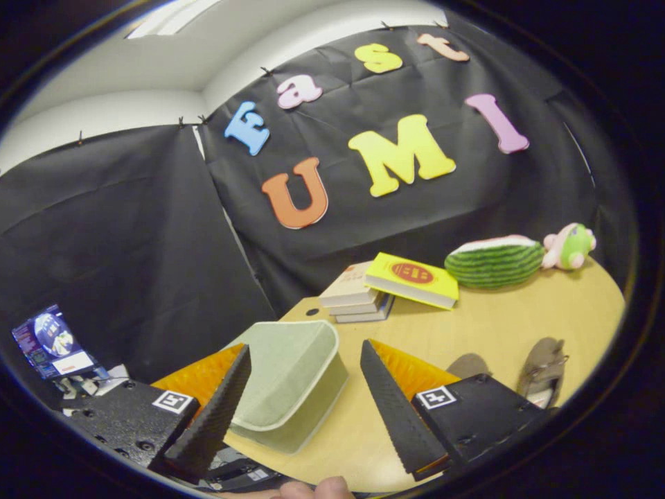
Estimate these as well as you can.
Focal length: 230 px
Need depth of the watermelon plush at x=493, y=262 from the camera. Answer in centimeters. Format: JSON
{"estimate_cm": 47.8}

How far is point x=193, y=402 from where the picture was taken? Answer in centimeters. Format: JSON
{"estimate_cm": 5.6}

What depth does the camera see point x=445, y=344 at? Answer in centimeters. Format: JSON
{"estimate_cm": 40.7}

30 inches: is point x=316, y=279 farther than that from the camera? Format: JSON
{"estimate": true}

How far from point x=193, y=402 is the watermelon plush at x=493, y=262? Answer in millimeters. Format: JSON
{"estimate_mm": 632}

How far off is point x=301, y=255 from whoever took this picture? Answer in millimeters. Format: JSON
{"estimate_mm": 1084}

